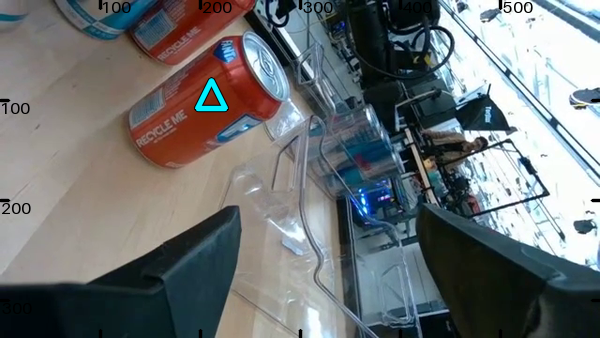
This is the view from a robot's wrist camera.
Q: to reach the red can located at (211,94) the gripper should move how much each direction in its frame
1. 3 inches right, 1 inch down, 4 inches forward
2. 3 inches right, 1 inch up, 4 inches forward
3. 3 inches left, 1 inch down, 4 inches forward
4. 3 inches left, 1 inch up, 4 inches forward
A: 4
